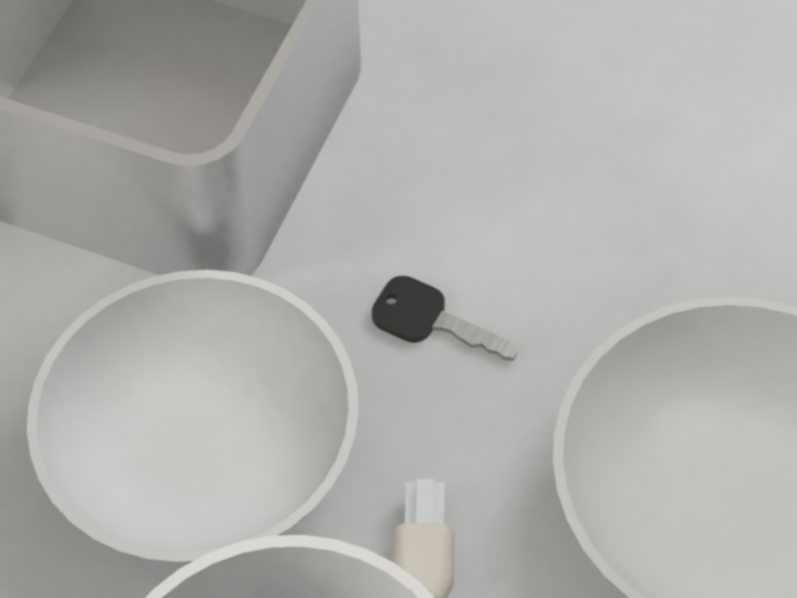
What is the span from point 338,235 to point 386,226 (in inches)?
0.65

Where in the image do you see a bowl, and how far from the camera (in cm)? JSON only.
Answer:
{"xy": [192, 415], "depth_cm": 54.3}

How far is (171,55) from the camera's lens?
62.3 cm

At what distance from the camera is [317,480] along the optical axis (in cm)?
51.9

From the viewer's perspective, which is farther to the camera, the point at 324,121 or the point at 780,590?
the point at 324,121

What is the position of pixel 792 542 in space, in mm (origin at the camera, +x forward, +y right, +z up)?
(518, 118, -73)

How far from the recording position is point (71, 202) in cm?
55.9

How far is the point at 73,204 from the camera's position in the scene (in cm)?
56.0

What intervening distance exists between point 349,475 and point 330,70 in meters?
0.140

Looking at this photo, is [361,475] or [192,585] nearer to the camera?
[192,585]

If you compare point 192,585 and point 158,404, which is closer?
point 192,585

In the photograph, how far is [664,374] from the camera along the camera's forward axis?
0.542 meters

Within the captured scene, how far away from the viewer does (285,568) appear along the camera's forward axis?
0.425 metres

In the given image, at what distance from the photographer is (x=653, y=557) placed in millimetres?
514

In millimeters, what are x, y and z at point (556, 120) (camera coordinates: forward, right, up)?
(609, 55, 63)

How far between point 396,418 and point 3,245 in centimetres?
14.8

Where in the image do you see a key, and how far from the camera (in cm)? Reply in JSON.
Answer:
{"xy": [429, 316], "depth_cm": 56.3}

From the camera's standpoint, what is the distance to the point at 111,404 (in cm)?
54.4

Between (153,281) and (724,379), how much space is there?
0.182m
